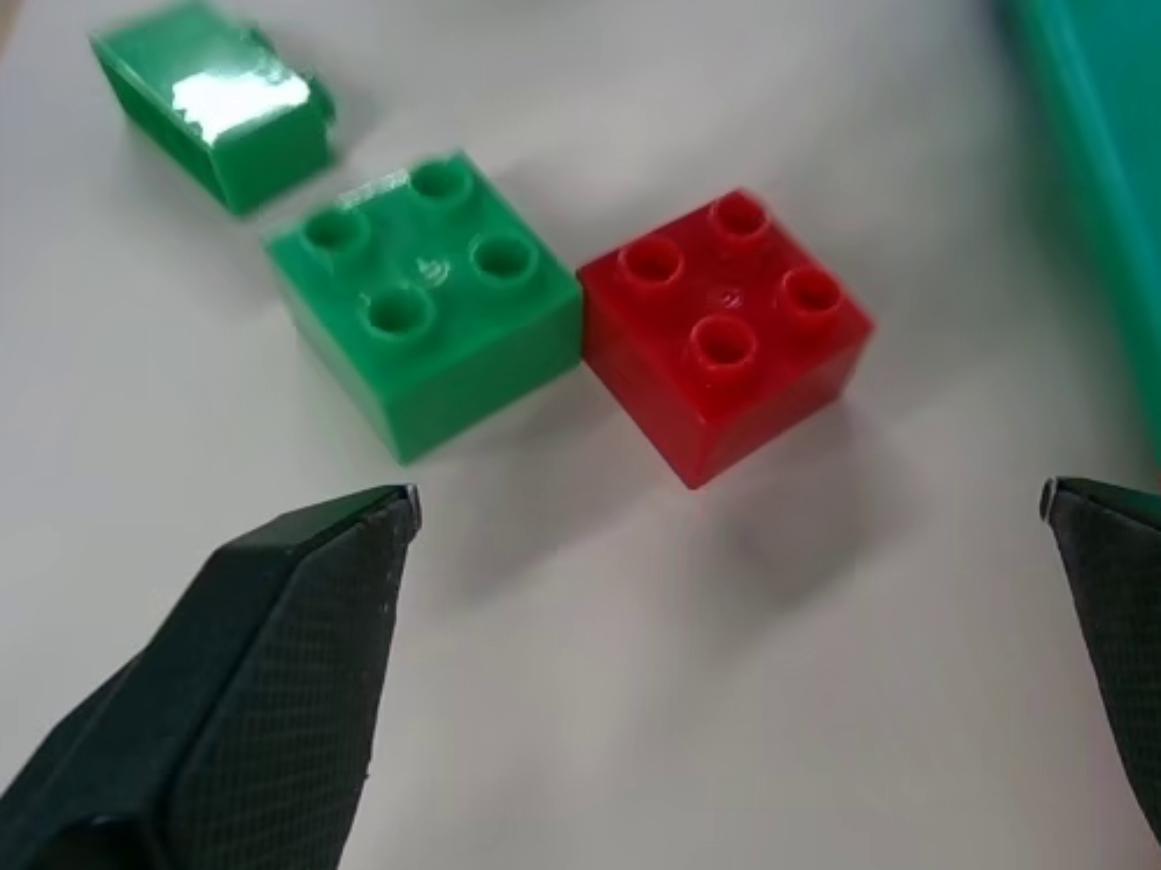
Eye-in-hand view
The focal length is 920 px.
1. Suppose an object were set at the exact midpoint of the green block at (423, 292) and the red block at (719, 334). Would it show up right of the green block at (423, 292) in the image?
yes
2. Suppose a toss meant for the green block at (423, 292) hit the red block at (719, 334) instead. Did it go wide to the left or right of the target, as seen by the camera?
right
